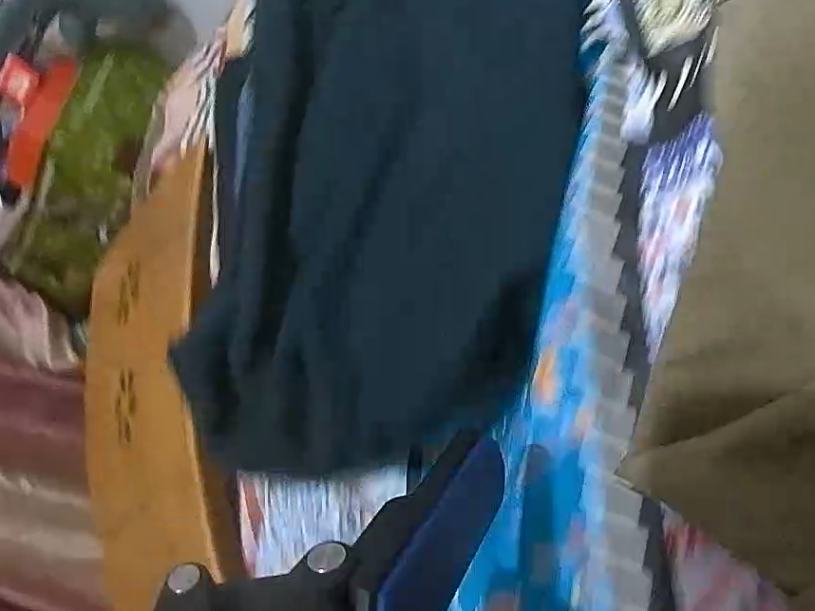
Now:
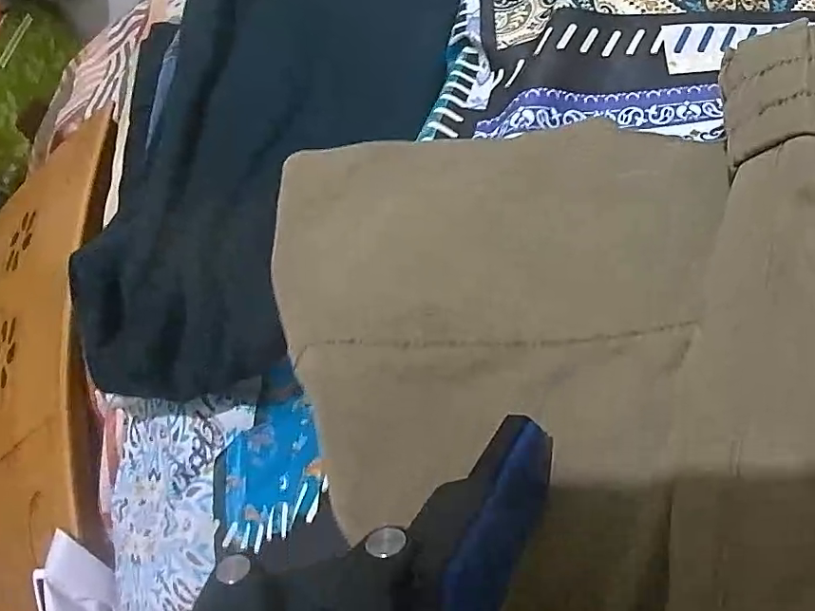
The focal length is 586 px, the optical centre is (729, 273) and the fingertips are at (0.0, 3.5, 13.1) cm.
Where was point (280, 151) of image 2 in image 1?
[393, 191]
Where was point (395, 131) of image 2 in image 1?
[536, 165]
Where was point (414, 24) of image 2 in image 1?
[530, 27]
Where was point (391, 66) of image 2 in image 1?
[513, 84]
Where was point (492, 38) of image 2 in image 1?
[641, 35]
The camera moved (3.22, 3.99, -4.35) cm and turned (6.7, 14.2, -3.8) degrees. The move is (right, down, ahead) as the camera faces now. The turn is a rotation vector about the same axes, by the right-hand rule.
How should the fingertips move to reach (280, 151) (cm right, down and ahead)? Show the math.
Same point in image 1: (393, 191)
Lens distortion: too large to triangulate
Estimated depth ≈ 22.5 cm
Right of the camera ≈ -22.6 cm
Down from the camera ≈ -6.1 cm
Offset = (right, down, depth) - fingertips = (-22.6, -6.1, 22.5) - (0.0, 3.5, 13.1) = (-22.6, -9.6, 9.4) cm
Between the fingers? no
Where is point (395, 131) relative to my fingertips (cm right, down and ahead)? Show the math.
Same point in image 1: (536, 165)
Lens distortion: too large to triangulate
Estimated depth ≈ 21.3 cm
Right of the camera ≈ -14.1 cm
Down from the camera ≈ -6.0 cm
Offset = (right, down, depth) - fingertips = (-14.1, -6.0, 21.3) - (0.0, 3.5, 13.1) = (-14.1, -9.5, 8.2) cm
Between the fingers? no
